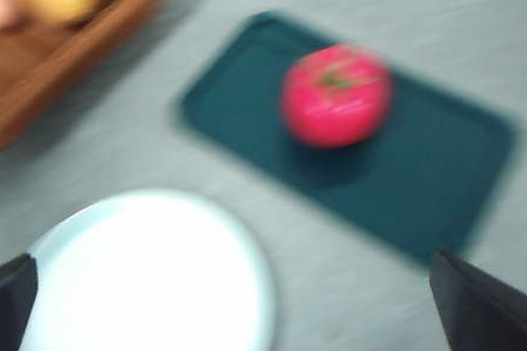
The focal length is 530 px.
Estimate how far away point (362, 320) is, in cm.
38.4
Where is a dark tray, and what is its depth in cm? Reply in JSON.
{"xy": [426, 179], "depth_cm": 43.2}
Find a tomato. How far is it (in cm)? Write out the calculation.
Location: (337, 95)
Edge pixels: (336, 45), (336, 147)
Size in the image = 147 − 45 = 102 px
Physical size ≈ 8.2 cm
Distance = focal length × physical size ÷ size in the image = 530 × 8.2 ÷ 102 = 42.6 cm
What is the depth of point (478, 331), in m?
0.102
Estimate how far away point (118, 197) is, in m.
0.426
